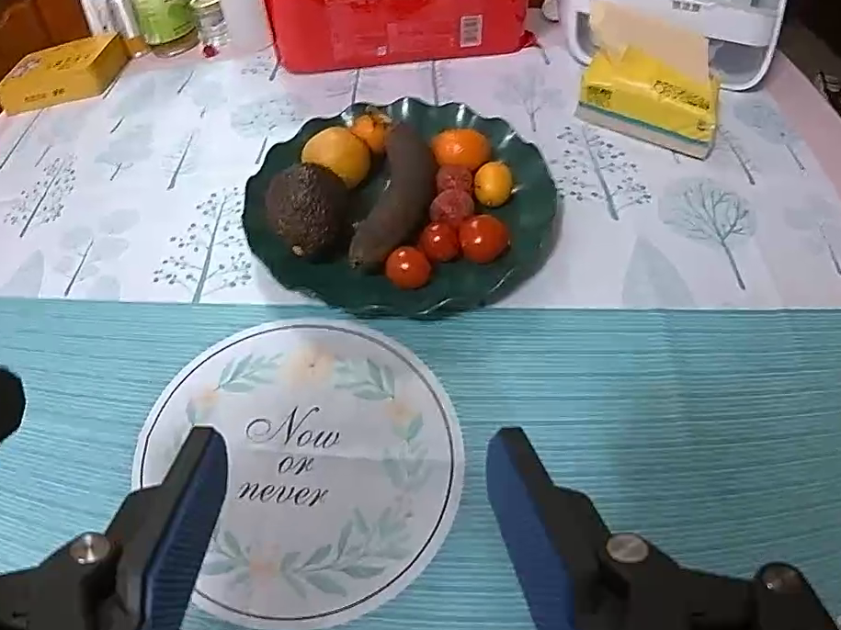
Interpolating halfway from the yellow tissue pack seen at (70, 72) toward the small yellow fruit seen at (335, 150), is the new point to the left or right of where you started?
Right.
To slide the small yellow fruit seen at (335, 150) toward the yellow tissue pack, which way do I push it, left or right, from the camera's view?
Left.
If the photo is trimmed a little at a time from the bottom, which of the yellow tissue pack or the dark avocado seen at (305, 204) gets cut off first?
The dark avocado.
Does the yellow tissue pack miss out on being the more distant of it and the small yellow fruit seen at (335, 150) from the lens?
No.
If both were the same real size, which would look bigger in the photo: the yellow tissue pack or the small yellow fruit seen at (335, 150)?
The small yellow fruit.
